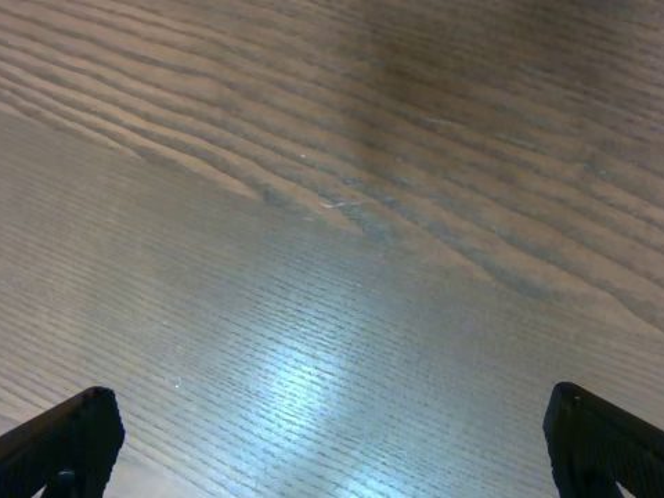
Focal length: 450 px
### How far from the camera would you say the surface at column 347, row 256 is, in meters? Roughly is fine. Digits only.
0.25

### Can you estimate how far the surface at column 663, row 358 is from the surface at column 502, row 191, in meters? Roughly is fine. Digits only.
0.12

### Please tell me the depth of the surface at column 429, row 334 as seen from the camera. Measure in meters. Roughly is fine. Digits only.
0.24

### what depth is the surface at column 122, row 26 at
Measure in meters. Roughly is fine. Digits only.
0.25

